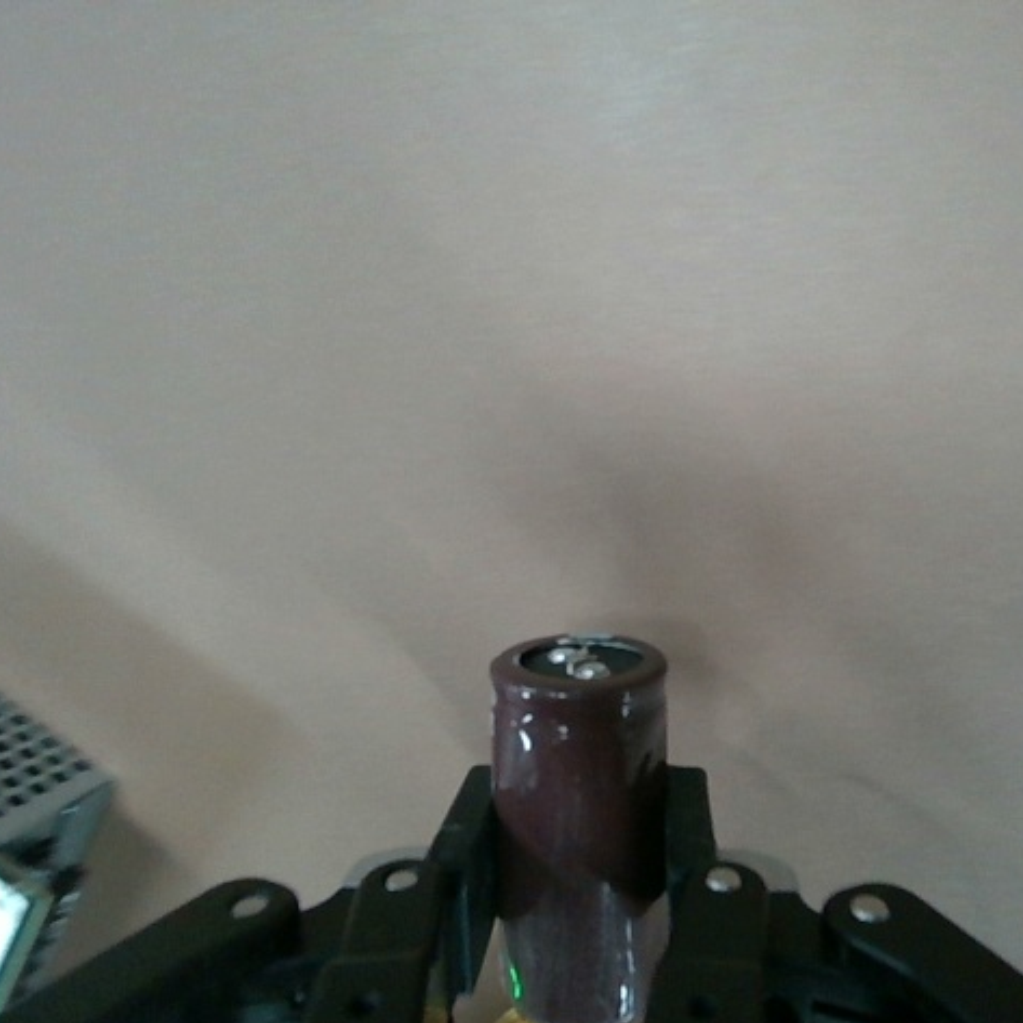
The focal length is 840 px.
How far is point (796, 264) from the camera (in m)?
0.162
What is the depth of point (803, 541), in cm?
17.1
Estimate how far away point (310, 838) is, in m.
0.210
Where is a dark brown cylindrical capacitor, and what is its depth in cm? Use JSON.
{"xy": [578, 697], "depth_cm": 13.0}
